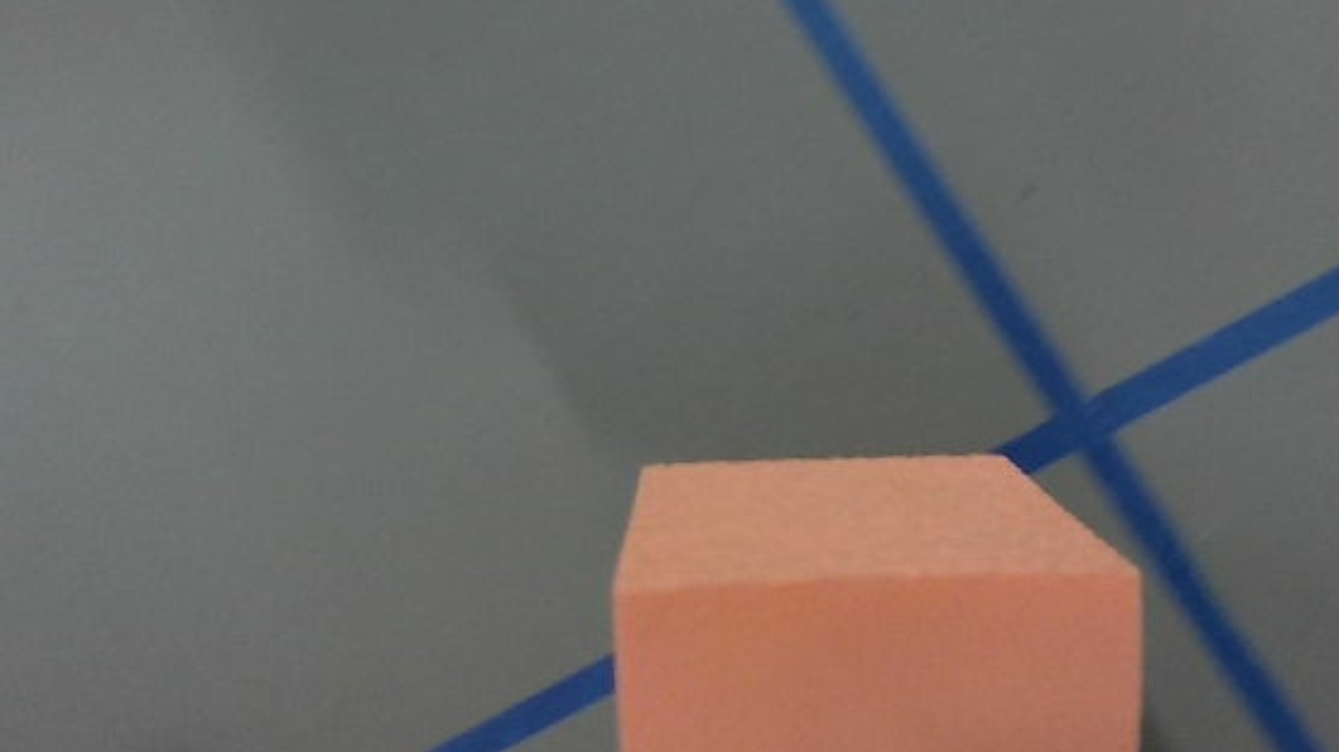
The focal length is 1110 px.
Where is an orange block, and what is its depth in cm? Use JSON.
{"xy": [848, 630], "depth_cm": 13.9}
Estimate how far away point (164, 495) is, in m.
0.322
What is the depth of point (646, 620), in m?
0.138
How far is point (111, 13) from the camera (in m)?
0.319
